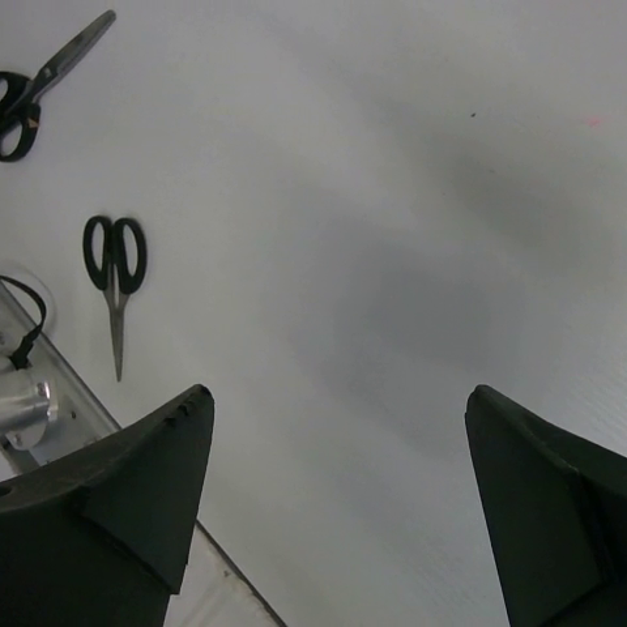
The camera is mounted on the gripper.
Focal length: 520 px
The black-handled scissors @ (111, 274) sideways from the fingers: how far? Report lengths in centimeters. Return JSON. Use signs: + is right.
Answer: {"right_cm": -15.3}
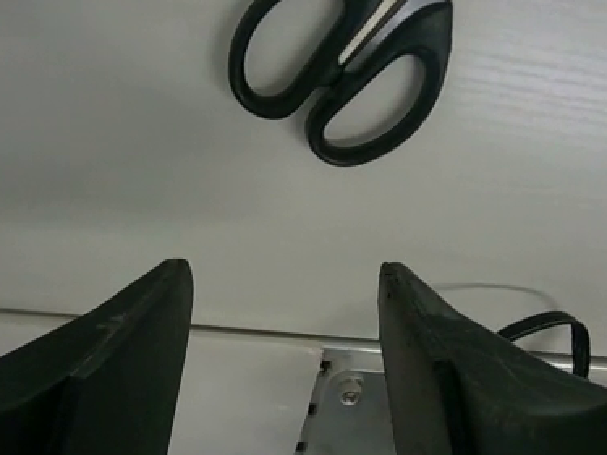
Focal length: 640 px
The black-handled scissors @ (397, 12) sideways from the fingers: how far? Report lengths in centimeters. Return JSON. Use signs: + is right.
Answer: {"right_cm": 3.2}
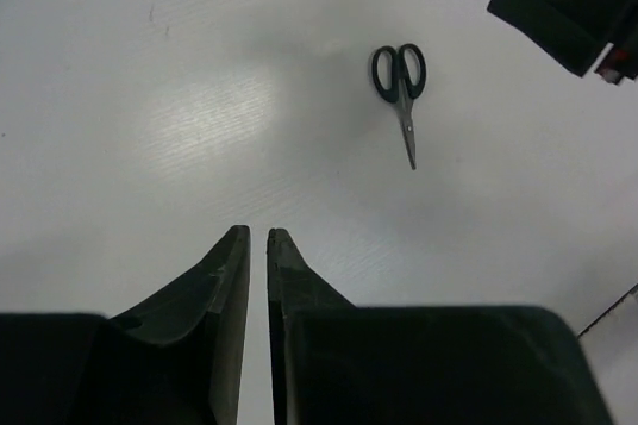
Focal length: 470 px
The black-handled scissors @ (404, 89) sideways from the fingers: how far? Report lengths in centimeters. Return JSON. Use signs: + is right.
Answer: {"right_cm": 12.4}
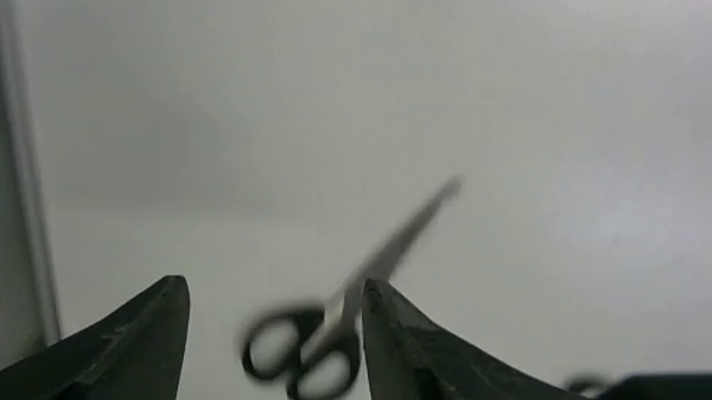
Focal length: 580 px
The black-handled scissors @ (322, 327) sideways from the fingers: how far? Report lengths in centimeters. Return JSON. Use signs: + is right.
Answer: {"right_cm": 2.5}
